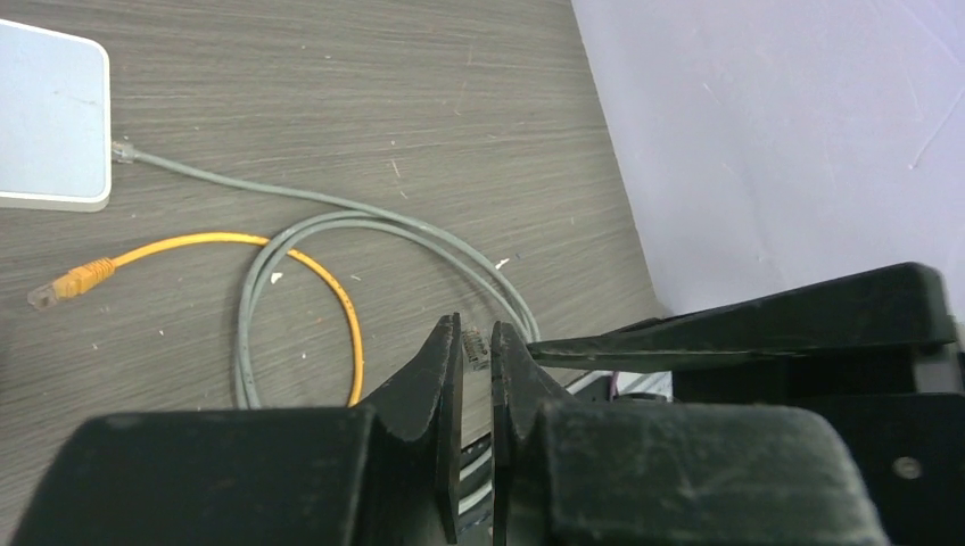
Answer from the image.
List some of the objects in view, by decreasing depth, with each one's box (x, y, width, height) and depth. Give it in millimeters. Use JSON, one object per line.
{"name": "white rectangular device", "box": [572, 0, 393, 322], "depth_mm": 604}
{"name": "white rectangular device", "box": [0, 19, 112, 193], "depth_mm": 282}
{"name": "yellow ethernet cable", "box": [27, 232, 337, 176], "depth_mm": 276}

